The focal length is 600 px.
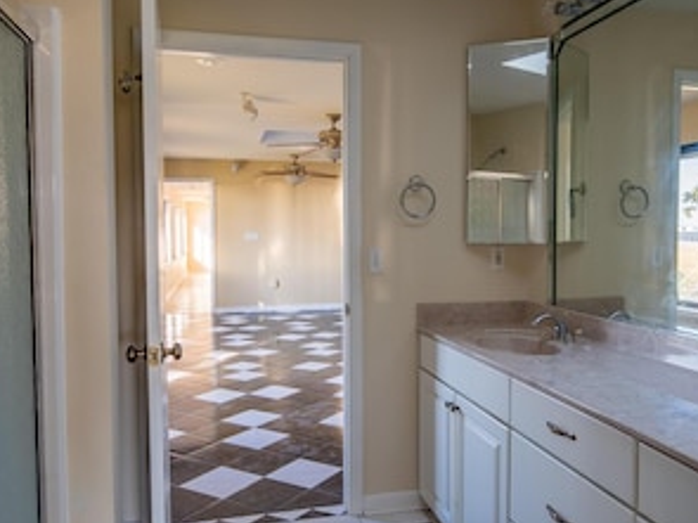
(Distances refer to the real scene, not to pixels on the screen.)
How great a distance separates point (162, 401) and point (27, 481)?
1.50 ft

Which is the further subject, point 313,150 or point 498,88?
point 313,150

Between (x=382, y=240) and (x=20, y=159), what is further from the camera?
(x=382, y=240)

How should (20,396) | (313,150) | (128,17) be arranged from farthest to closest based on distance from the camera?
(313,150)
(128,17)
(20,396)

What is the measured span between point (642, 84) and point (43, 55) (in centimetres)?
195

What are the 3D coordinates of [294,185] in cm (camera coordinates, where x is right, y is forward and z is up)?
(-81, 945, 120)

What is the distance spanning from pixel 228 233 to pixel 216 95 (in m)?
4.42

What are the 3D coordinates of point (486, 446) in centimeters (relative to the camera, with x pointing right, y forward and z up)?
(48, 203, -63)

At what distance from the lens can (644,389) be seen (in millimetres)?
1602

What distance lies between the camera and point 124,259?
2473mm

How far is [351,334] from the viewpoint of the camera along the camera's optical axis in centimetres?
270

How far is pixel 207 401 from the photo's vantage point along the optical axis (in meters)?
4.54

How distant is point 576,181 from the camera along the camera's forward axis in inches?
100

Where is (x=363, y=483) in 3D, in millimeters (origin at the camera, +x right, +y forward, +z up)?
(76, 2694, -999)

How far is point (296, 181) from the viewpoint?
8.95m

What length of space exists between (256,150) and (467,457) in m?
6.54

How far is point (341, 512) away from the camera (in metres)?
2.74

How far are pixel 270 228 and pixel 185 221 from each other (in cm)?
276

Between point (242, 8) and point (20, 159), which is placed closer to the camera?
point (20, 159)

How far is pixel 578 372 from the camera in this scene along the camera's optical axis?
1.80m

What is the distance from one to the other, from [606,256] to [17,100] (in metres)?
2.06

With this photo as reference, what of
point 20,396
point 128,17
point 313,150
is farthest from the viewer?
point 313,150

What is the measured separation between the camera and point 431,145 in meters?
2.70
